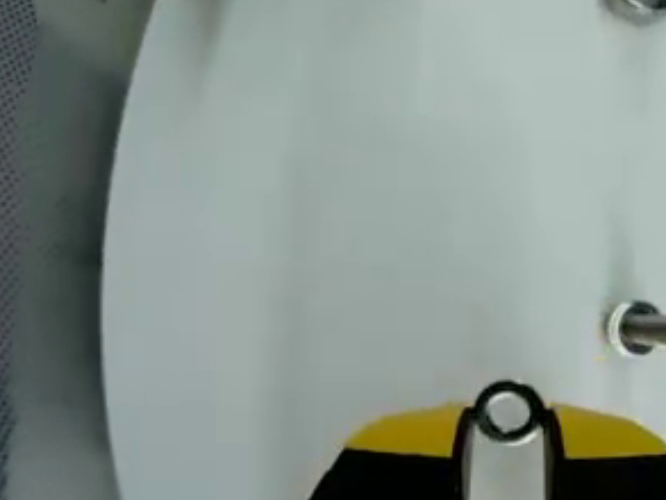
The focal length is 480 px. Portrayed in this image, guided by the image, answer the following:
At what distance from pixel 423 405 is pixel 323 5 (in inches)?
6.53

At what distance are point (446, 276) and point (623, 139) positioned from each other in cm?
8.5

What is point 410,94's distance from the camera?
0.577 feet

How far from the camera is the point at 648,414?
0.14 metres

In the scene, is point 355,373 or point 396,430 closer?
point 396,430

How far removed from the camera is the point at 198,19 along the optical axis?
0.681 feet

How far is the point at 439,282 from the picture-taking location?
0.17 meters

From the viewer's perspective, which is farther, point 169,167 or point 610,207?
point 169,167

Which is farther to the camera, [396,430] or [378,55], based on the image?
[378,55]

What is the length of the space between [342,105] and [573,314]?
0.12m

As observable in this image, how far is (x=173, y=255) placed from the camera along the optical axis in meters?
0.19

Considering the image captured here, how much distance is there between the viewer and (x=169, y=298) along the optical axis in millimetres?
191

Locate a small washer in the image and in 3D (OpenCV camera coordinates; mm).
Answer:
[510,414], at (47, 47, 123)

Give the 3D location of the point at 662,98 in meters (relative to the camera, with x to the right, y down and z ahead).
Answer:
(0.127, -0.059, 0.150)

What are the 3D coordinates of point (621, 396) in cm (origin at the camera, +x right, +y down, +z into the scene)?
(9.8, 5.6, 14.3)

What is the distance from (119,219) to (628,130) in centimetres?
21.6

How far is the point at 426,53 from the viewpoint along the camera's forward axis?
176 mm

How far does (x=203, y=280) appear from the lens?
0.19m
